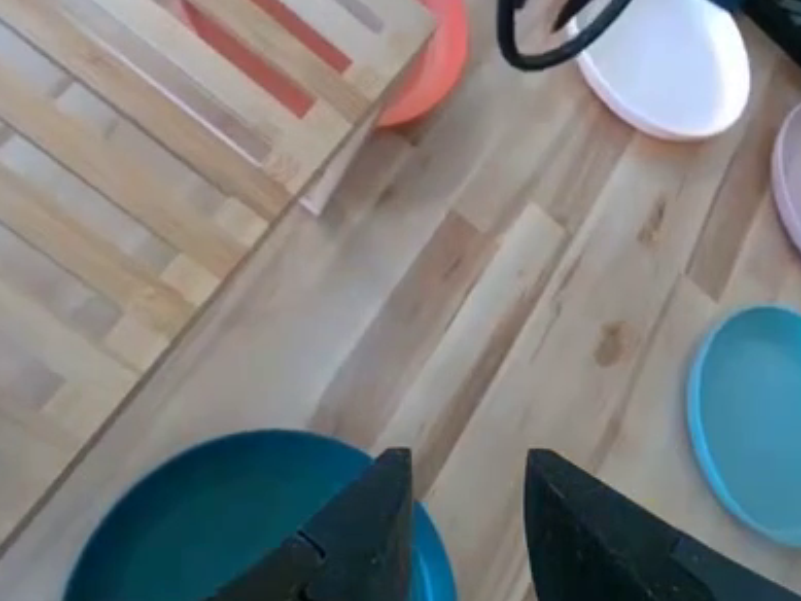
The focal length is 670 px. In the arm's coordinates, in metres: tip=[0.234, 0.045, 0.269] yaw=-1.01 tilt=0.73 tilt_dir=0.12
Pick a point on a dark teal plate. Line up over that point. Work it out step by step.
Dark teal plate: pixel (227, 544)
Where the gripper would land: (252, 543)
Offset right in the image ≈ -0.014 m
Offset up in the image ≈ 0.000 m
Image right, in the arm's axes = (cos(yaw), sin(yaw)) = (cos(-1.01), sin(-1.01)) = (0.532, -0.847)
Image up, in the arm's axes = (-sin(yaw), cos(yaw)) = (0.847, 0.532)
Move = offset right · image right + offset up · image up = -0.014 · (0.532, -0.847) + 0.000 · (0.847, 0.532) = (-0.007, 0.012) m
Goal = tip + move = (0.234, 0.045) + (-0.007, 0.012) = (0.227, 0.057) m
Distance to move = √((-0.007)² + 0.012²) = 0.014 m
Lined up already (within 0.02 m)? 0.014 < 0.02, so yes
